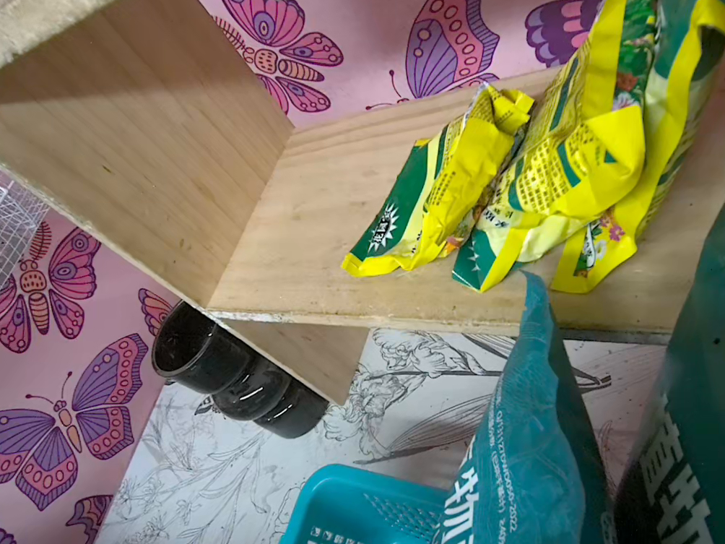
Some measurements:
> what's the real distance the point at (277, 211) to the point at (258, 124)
about 8.4 cm
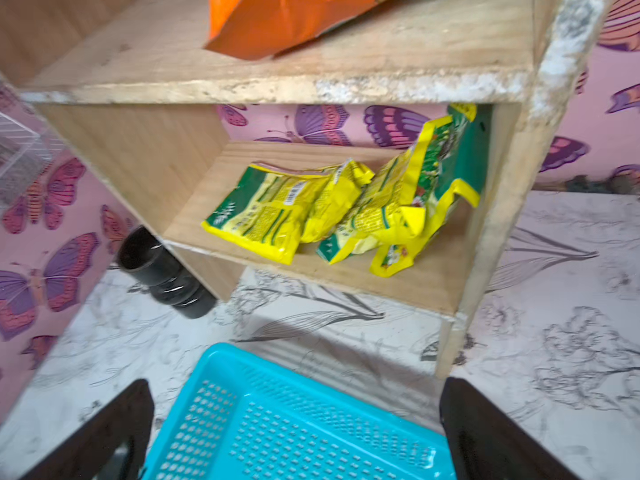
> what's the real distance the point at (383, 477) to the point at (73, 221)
about 79.2 cm
